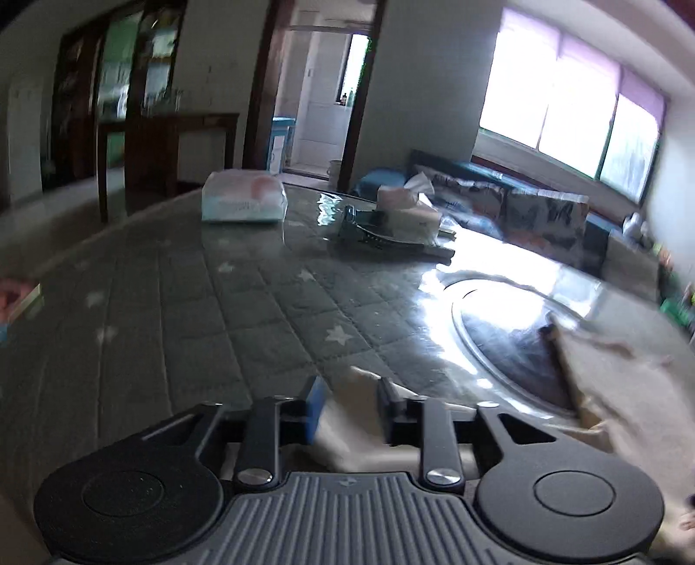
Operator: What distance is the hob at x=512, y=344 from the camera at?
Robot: Approximately 31.0 cm.
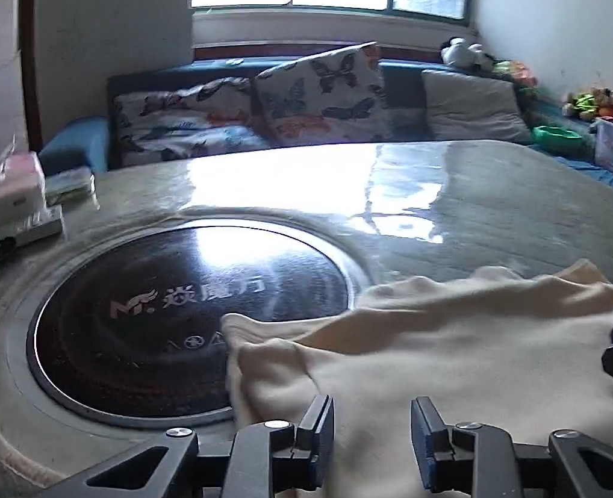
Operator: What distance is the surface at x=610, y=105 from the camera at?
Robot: Approximately 189.9 cm.
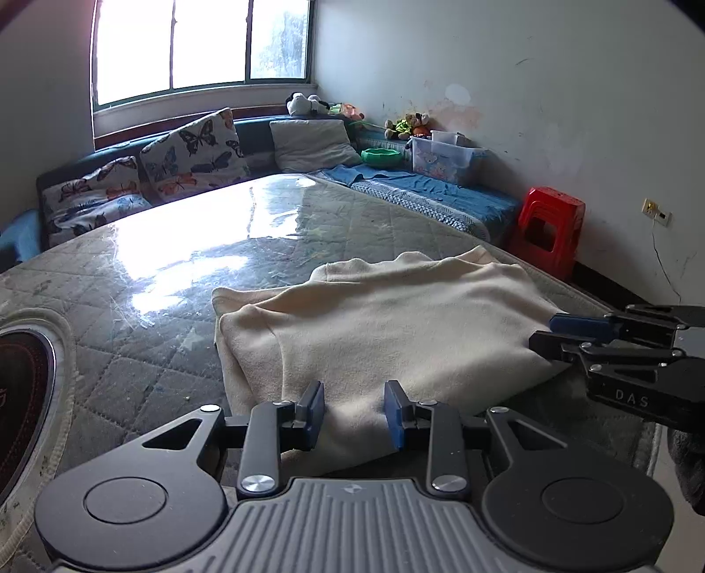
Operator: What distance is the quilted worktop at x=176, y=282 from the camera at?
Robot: Approximately 28.6 cm.
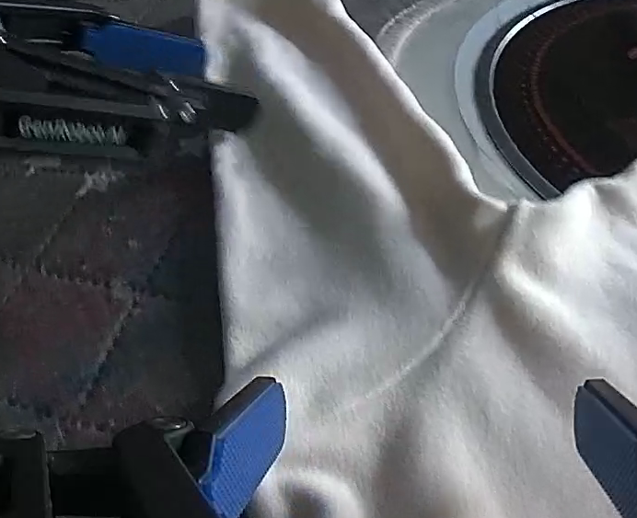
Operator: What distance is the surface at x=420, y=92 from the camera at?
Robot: Approximately 29.5 cm.
